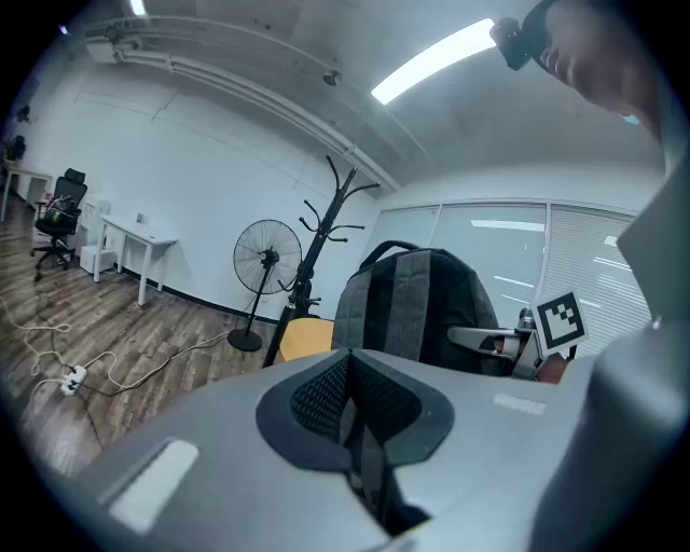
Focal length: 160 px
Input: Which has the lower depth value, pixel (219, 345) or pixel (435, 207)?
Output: pixel (219, 345)
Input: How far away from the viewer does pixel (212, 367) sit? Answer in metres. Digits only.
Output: 1.04
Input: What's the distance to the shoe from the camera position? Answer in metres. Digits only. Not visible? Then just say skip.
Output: skip
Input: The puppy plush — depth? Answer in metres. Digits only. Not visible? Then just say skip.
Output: skip
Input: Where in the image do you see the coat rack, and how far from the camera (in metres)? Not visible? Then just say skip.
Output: (313, 247), 0.75 metres
